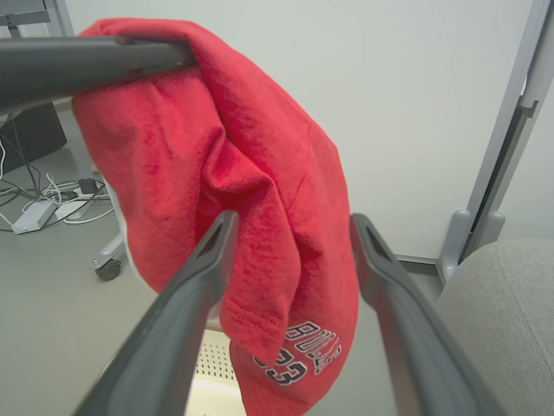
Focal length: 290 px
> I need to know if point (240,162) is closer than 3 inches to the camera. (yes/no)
No
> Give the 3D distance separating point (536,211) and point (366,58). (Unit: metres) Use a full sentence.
The distance separating point (536,211) and point (366,58) is roughly 0.531 metres.
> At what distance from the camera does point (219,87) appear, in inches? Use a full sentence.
Point (219,87) lies at roughly 4.3 inches from the camera.
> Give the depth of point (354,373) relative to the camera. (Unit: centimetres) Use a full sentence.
The depth of point (354,373) is 57.7 centimetres.
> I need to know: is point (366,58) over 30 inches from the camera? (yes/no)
No
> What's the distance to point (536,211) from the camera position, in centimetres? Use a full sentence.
The depth of point (536,211) is 60.3 centimetres.
